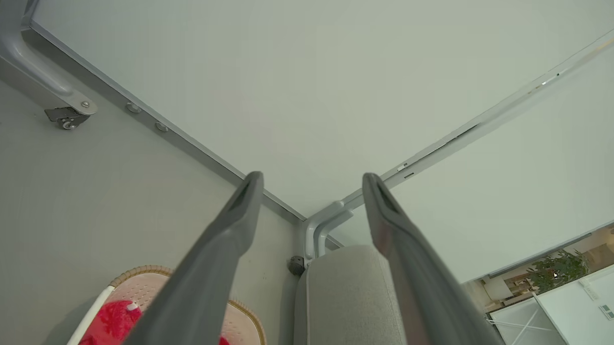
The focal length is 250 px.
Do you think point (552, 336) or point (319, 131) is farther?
point (552, 336)

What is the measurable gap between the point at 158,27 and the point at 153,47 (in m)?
0.05

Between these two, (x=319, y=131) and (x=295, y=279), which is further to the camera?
(x=295, y=279)

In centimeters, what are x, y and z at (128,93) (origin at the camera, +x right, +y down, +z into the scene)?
(-46.3, -20.6, 62.0)

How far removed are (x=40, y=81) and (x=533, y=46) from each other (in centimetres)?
111.0

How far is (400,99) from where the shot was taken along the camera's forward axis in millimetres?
668

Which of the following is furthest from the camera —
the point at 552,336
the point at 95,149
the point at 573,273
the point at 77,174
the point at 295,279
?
the point at 573,273

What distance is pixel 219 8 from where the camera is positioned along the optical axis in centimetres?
51.3

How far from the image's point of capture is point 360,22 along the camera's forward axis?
544mm

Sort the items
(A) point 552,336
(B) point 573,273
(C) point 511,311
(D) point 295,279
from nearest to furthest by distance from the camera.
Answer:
(D) point 295,279 < (A) point 552,336 < (C) point 511,311 < (B) point 573,273

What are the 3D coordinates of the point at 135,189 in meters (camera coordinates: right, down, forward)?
(-0.410, 0.040, 0.582)

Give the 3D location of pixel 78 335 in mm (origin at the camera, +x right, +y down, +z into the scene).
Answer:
(-254, 182, 259)

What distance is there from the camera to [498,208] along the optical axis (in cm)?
97.5

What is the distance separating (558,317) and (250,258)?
4.12 metres

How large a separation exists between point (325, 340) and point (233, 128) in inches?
22.86

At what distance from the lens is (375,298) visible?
0.56m

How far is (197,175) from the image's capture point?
761 millimetres

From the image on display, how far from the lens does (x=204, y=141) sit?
72.3 centimetres

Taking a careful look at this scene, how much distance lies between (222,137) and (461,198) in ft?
2.88

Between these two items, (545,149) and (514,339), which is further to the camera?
(514,339)

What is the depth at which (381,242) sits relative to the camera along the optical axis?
84 mm

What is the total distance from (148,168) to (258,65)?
39.1 centimetres

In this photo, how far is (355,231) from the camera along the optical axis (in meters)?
1.03
